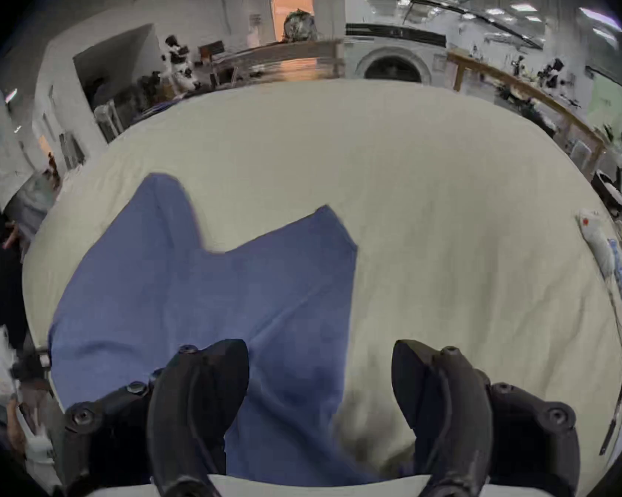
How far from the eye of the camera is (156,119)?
2.157ft

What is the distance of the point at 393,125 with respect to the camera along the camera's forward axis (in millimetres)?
327

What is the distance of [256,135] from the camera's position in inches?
13.82

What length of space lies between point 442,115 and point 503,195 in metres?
0.294

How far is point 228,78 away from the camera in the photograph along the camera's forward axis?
3849 millimetres

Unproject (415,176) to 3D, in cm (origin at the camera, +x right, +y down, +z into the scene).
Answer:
(13.1, -9.2, 23.5)

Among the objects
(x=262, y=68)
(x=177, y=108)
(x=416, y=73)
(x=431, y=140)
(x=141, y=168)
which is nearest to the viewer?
(x=431, y=140)

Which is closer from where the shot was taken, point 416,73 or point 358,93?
point 358,93

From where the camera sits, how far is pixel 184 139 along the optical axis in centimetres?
41.4

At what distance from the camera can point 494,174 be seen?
228 mm

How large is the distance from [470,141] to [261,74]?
5955 millimetres

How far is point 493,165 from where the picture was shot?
24.1 cm

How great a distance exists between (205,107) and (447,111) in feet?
2.538

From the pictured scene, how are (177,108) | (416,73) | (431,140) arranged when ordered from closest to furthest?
(431,140)
(177,108)
(416,73)

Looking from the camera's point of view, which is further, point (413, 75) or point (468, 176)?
point (413, 75)

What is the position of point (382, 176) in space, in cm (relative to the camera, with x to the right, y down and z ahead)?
(8.7, -8.9, 24.0)

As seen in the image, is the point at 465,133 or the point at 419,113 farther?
the point at 419,113

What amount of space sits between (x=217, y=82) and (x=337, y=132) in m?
5.605

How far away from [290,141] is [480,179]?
0.981 feet

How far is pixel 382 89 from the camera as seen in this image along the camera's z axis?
50.2 cm

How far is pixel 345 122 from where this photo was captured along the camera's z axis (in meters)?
0.344

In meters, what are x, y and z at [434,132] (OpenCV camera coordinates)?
(0.223, -0.213, 0.305)

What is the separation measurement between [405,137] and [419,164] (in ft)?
0.280
